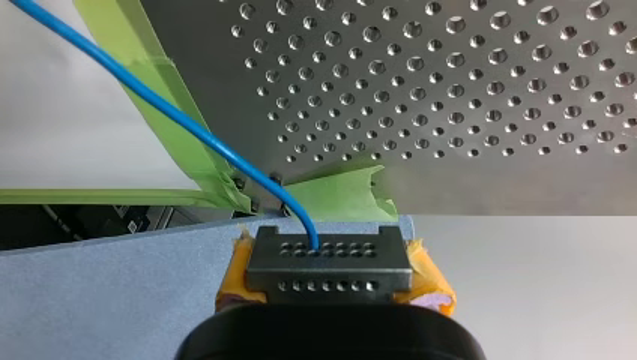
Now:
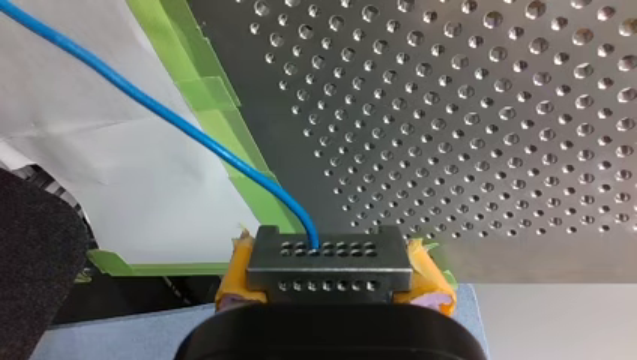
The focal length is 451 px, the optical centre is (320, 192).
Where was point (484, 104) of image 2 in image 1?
out of view
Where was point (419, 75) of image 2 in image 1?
out of view
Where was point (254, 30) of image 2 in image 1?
out of view
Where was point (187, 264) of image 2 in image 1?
[62, 190]
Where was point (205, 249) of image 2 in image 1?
[84, 170]
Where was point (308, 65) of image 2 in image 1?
out of view
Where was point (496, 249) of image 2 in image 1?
[448, 174]
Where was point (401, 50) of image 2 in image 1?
out of view
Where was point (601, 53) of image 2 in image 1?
out of view
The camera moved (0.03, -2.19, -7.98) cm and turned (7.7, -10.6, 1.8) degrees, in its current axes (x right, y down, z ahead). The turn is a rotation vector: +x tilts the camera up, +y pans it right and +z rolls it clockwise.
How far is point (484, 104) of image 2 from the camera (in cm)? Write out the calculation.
Match in image 1: out of view, so can't triangulate
Depth ≈ 27.3 cm
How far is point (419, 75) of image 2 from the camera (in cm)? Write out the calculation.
Match in image 1: out of view, so can't triangulate
Depth ≈ 26.8 cm
